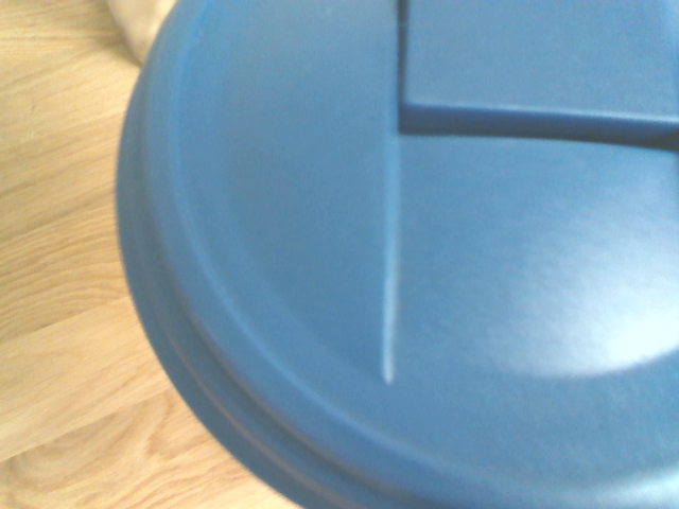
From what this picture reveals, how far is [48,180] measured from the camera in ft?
1.185

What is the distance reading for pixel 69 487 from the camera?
11.81 inches

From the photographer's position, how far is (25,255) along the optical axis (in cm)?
34.3

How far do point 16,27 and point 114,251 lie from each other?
169mm

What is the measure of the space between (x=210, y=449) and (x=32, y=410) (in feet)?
0.288

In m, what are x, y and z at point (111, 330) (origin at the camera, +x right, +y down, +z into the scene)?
(-0.116, 0.038, 0.329)

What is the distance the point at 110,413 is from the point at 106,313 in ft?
0.168

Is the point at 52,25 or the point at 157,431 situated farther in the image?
the point at 52,25

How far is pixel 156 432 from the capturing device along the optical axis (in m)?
0.311

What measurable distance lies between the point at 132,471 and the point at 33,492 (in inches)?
1.75

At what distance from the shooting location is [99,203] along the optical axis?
1.172 feet

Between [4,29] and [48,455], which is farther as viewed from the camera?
[4,29]

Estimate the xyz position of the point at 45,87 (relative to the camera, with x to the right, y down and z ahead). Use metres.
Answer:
(-0.174, -0.100, 0.384)

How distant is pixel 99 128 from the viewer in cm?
37.5

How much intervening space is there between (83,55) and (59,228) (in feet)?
0.379

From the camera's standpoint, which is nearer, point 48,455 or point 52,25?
point 48,455

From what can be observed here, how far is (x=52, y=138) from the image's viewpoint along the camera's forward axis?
1.220ft

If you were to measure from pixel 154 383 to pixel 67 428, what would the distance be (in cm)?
4.4

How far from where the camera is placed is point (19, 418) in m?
0.310

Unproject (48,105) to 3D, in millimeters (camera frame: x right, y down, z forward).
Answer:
(-170, -88, 380)

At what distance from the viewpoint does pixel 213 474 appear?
1.003 feet
